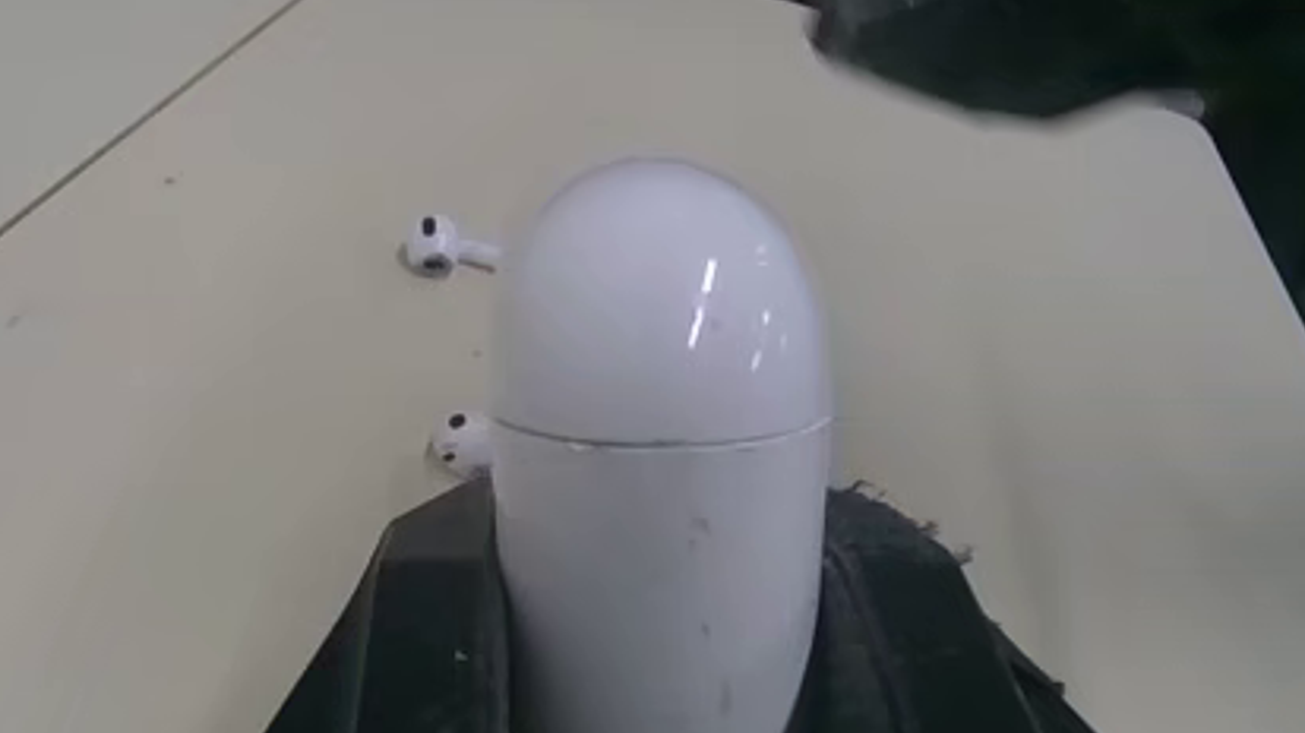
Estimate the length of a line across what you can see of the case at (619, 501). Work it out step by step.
Actual span ~ 2.0 cm
Opposite edges: (494, 491), (821, 519)
Apparent span = sqrt((821 - 494)**2 + (519 - 491)**2) = 328 px
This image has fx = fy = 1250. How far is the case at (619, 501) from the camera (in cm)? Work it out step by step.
Distance from the camera = focal length * actual span / apparent span = 1250 * 2.0 / 328 = 7.6 cm
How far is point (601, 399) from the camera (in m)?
0.071
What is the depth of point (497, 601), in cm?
7.3
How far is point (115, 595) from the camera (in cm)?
23.0
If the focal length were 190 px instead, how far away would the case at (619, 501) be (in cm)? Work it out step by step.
Distance from the camera = focal length * actual span / apparent span = 190 * 2.0 / 328 = 1.2 cm
